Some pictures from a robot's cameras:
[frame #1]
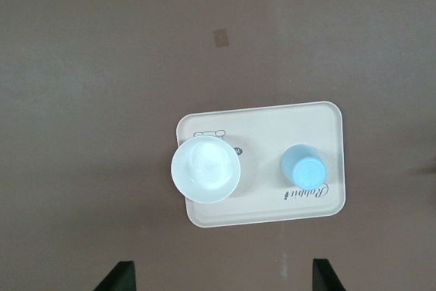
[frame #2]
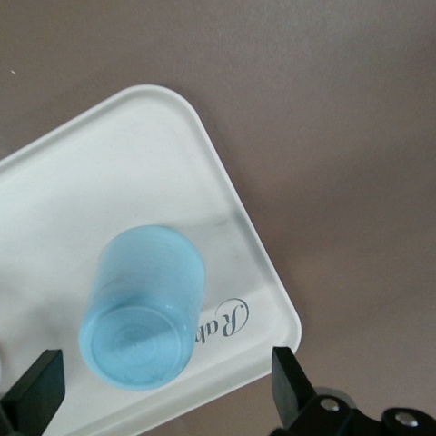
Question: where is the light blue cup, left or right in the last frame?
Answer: Left

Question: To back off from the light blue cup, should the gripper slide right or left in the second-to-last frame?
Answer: Left

